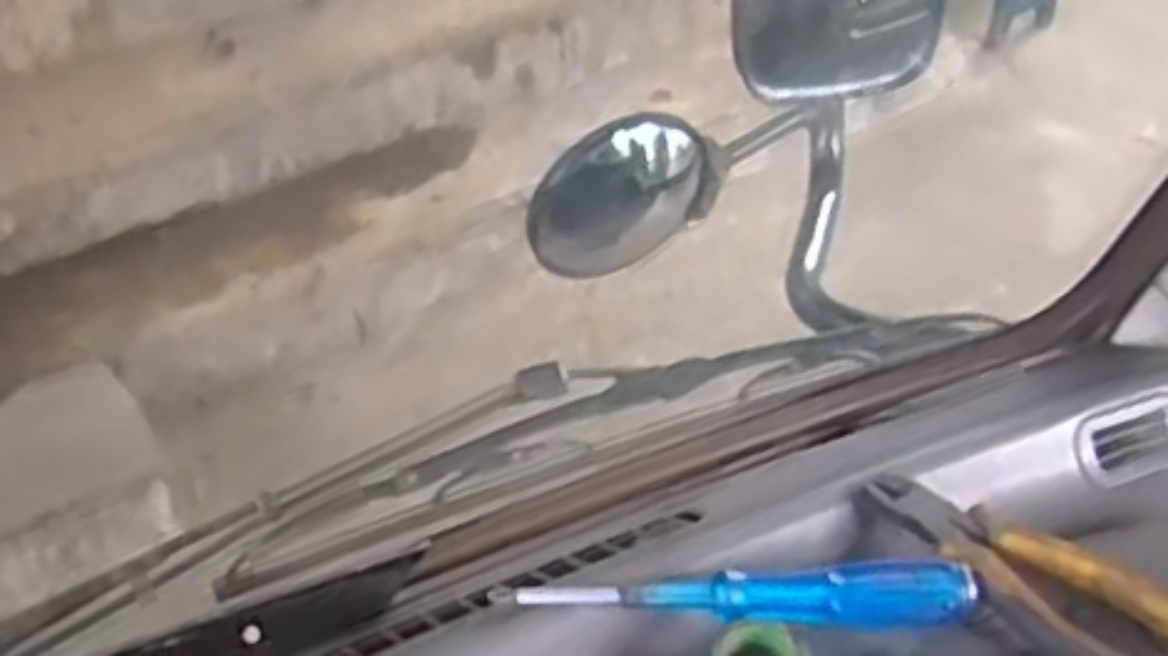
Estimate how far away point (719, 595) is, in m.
0.583
